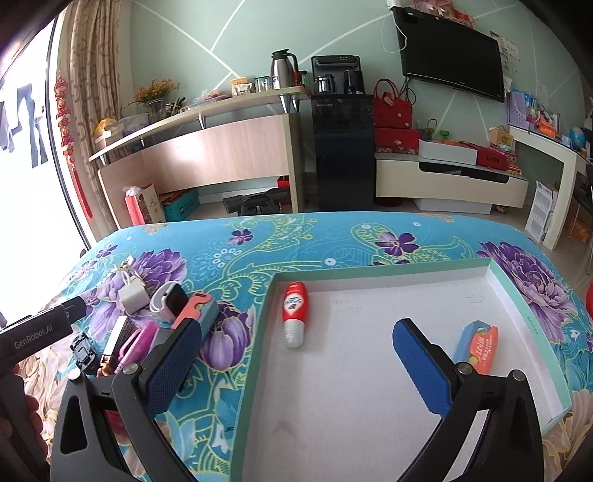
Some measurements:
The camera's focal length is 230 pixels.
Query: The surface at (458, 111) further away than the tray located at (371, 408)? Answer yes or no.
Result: Yes
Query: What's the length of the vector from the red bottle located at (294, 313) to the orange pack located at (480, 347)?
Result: Straight line: 7.2 in.
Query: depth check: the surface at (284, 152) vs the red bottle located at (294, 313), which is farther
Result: It would be the surface at (284, 152).
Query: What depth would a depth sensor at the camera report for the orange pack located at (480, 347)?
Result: The camera is 5.5 in from the orange pack located at (480, 347).
